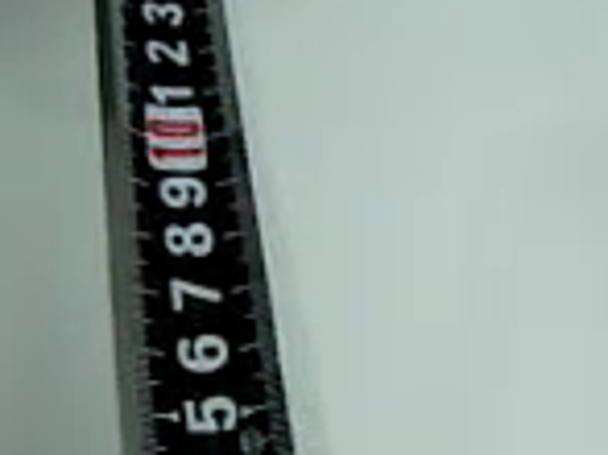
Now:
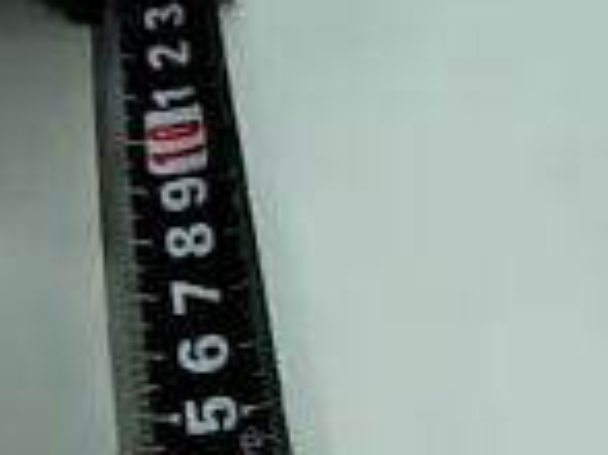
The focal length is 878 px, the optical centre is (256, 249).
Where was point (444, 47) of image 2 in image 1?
out of view
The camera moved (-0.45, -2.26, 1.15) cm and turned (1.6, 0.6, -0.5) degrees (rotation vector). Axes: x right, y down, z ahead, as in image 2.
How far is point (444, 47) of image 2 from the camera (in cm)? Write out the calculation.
In image 1: out of view, so can't triangulate
Depth by eye ~ 16.9 cm
